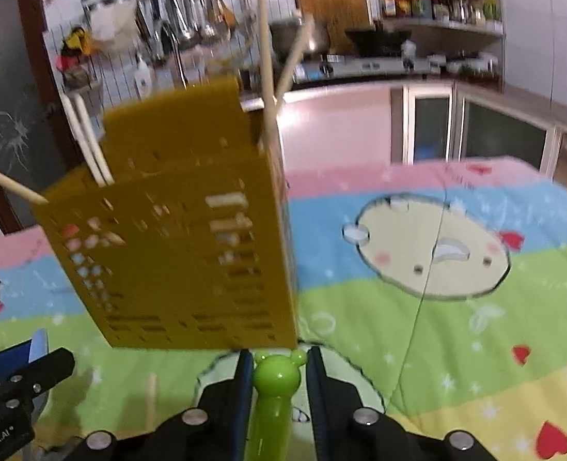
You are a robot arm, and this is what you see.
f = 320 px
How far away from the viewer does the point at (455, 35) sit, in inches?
Depth: 60.3 in.
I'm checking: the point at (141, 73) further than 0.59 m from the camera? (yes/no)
yes
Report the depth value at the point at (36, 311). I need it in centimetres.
Depth: 25.7 cm.
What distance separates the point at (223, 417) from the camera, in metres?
I'd say 0.075 m.
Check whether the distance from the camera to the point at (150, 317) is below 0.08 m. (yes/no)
no
